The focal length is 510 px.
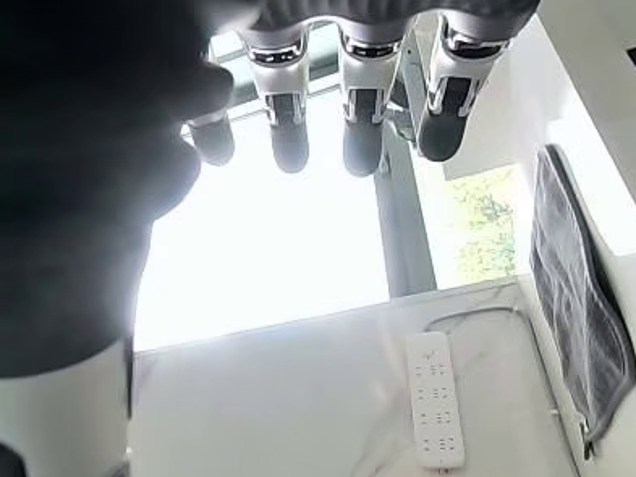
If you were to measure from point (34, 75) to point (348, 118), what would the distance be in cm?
14.7

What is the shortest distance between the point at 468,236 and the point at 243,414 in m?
0.630

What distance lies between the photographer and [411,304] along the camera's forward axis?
38.21 inches

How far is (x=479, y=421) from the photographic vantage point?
831 millimetres

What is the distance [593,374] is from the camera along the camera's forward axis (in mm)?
431

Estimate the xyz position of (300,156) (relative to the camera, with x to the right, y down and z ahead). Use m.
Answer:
(-0.007, -0.031, 0.191)

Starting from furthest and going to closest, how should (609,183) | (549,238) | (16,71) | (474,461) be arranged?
(474,461), (549,238), (609,183), (16,71)

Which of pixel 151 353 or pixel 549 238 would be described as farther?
pixel 151 353

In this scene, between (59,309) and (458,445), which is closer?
(59,309)

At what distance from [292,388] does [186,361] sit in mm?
243

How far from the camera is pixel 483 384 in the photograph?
2.815ft

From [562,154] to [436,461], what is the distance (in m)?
0.567

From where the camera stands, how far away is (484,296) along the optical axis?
3.080 ft

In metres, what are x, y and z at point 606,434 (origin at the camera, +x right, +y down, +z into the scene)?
(0.266, 0.182, 0.482)

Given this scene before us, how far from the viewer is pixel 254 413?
37.05 inches

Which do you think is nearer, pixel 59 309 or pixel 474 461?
pixel 59 309

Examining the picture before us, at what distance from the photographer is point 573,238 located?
41.4cm

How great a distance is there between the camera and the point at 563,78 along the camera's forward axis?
42.6 centimetres

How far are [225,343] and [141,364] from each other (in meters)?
0.193

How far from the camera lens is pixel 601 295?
380 mm

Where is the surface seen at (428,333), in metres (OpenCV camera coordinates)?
(0.195, 0.171, 0.914)

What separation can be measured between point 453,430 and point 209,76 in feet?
2.832

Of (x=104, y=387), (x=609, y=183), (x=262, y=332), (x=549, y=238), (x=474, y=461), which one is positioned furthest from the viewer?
(x=262, y=332)
